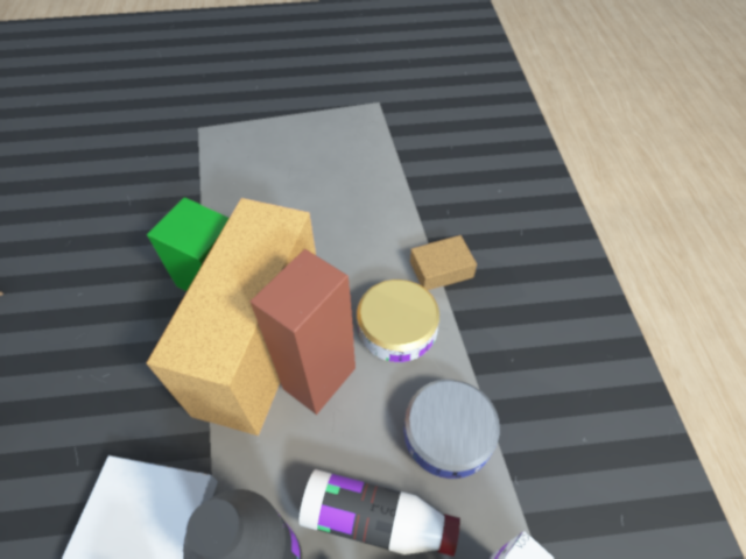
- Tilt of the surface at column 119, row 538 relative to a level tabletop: 0°
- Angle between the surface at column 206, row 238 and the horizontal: 1°
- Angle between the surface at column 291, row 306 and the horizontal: 0°
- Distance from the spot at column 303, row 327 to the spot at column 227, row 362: 8 cm
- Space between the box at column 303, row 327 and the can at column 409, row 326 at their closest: 2 cm
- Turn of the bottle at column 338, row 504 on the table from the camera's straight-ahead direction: 75°
